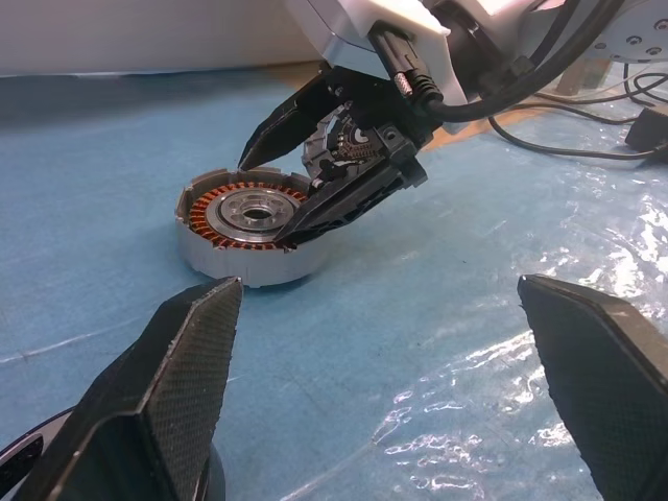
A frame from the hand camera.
- sensor-to-point at (x=562, y=97) distance: 24.4 in
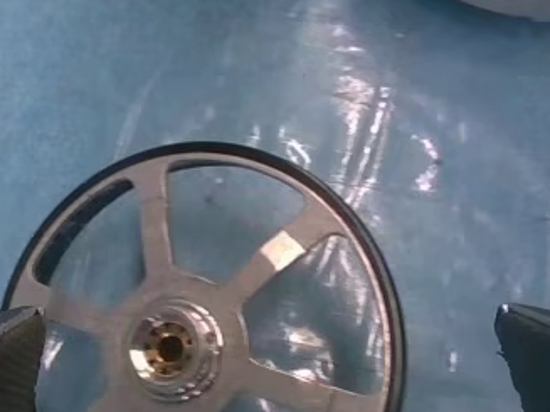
- sensor-to-point at (x=26, y=73) distance: 6.7 in
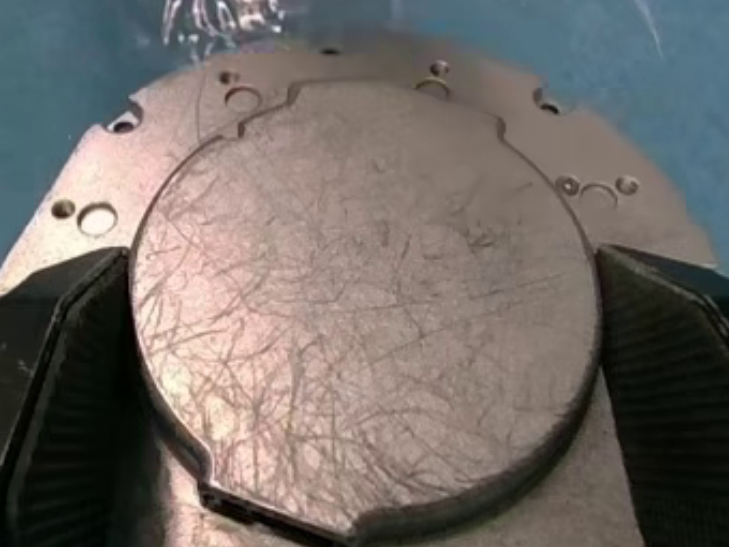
- sensor-to-point at (x=614, y=472) distance: 3.6 in
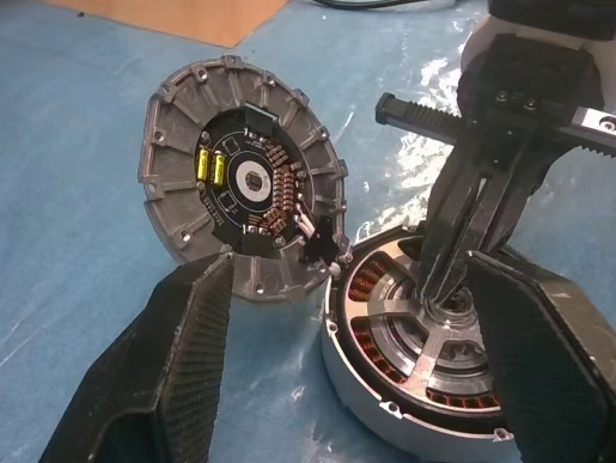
- sensor-to-point at (x=48, y=248) distance: 8.9 in
